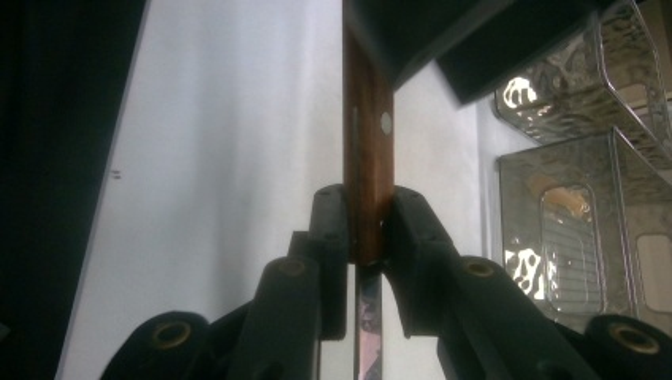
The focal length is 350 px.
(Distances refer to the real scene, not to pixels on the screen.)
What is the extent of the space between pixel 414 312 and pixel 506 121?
0.873 feet

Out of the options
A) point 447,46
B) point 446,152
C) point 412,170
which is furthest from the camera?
point 446,152

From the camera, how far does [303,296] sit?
0.197 feet

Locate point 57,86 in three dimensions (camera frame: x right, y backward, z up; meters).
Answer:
(-0.086, -0.105, 0.032)

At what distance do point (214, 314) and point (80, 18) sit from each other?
109mm

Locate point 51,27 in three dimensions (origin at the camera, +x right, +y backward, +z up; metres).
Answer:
(-0.088, -0.106, 0.050)

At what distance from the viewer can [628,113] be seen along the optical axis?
25.6 cm

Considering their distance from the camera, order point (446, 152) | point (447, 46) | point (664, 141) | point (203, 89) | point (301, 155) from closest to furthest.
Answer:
point (447, 46), point (203, 89), point (301, 155), point (446, 152), point (664, 141)

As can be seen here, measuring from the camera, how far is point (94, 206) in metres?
0.106

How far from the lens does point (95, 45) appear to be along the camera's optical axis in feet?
0.371

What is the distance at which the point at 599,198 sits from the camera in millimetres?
209

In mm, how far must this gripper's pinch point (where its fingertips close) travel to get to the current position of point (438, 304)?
46

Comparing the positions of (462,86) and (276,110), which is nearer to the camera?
(462,86)

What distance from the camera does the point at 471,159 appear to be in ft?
0.815

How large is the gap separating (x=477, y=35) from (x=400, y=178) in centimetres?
10.1

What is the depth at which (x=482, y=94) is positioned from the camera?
0.109 meters

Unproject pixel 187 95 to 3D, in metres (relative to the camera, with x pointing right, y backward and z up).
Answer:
(-0.055, -0.128, 0.035)

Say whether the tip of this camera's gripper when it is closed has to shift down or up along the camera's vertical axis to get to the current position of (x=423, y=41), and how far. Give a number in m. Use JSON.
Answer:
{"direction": "up", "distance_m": 0.034}

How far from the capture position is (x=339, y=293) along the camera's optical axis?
0.074 m

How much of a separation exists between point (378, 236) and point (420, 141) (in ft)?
0.468

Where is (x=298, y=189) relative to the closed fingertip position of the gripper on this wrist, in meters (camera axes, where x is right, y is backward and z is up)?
(-0.025, -0.040, 0.007)

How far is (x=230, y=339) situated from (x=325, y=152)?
113mm

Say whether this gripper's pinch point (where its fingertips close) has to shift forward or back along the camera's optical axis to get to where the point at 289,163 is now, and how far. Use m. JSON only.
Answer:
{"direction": "forward", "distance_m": 0.039}

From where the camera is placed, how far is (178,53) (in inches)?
5.02

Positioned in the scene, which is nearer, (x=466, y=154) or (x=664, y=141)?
(x=466, y=154)

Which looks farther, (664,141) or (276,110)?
(664,141)

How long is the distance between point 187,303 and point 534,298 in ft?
0.709
